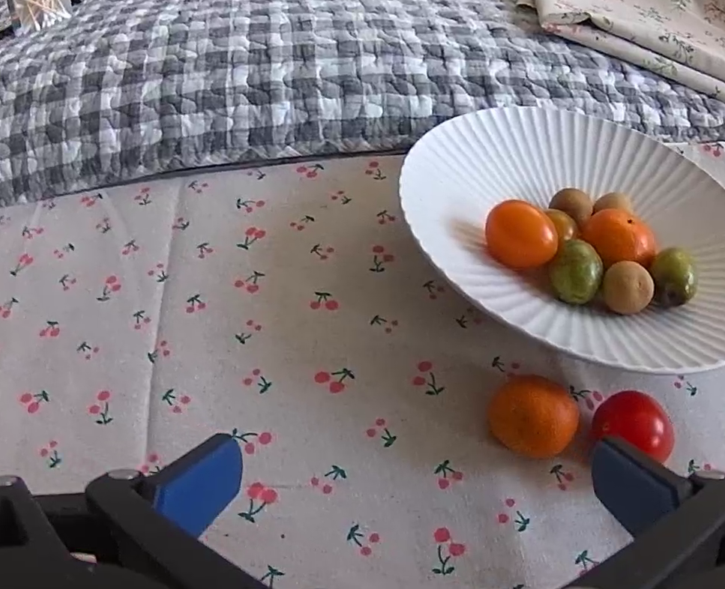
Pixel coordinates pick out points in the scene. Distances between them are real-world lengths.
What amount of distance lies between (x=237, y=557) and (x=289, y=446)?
0.05 meters

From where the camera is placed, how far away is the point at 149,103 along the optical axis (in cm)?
35.8

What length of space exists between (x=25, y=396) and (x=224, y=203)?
0.17 metres

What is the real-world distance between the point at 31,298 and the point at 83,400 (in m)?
0.09

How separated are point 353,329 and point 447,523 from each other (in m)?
0.11

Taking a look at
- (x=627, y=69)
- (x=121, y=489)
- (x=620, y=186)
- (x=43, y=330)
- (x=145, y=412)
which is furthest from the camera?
(x=627, y=69)

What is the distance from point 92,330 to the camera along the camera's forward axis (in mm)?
275

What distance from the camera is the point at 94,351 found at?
26.6 centimetres

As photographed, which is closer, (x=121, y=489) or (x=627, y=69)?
(x=121, y=489)

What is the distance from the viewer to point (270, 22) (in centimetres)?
39.2

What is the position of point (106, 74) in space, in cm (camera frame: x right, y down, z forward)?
(-19.2, -16.2, 35.9)

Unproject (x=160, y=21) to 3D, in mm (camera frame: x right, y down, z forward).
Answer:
(-171, -224, 400)

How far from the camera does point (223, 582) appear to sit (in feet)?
0.21

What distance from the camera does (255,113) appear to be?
1.182 ft

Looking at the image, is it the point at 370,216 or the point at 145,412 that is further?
the point at 370,216

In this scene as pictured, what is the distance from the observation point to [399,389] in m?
0.25

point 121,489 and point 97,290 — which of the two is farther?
point 97,290

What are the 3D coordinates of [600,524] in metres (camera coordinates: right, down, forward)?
(0.096, 0.095, 0.200)

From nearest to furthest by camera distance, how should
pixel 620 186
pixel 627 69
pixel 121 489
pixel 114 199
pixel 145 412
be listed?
1. pixel 121 489
2. pixel 145 412
3. pixel 620 186
4. pixel 114 199
5. pixel 627 69

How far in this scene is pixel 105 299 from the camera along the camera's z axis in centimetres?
29.0

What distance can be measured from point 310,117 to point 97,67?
0.569 feet

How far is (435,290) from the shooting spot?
0.29 metres

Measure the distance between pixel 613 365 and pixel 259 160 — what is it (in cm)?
26.4
